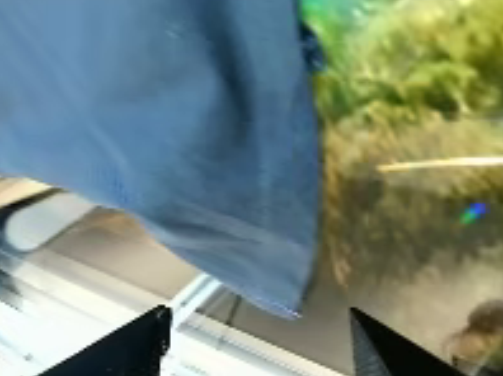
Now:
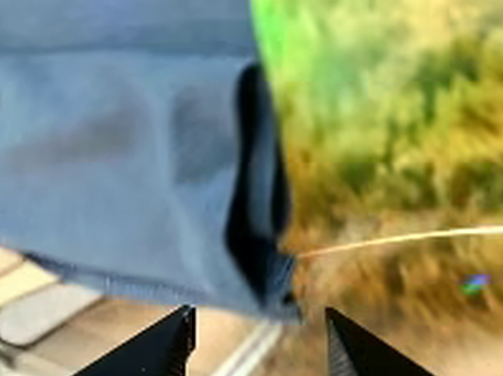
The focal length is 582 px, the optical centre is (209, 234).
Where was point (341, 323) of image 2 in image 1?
on the gripper
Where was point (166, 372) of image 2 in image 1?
on the gripper
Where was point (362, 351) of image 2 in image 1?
on the gripper
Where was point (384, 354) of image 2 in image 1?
on the gripper
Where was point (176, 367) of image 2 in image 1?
on the gripper
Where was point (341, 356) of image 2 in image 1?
on the gripper
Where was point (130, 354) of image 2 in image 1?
on the gripper
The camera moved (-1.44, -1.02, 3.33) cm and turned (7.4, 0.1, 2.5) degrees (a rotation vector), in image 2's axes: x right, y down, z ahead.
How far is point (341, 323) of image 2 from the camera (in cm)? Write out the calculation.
In image 1: it moves with the camera, so can't triangulate
Estimated depth: about 15.0 cm
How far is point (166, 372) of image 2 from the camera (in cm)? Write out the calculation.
In image 1: it moves with the camera, so can't triangulate
Estimated depth: about 13.4 cm
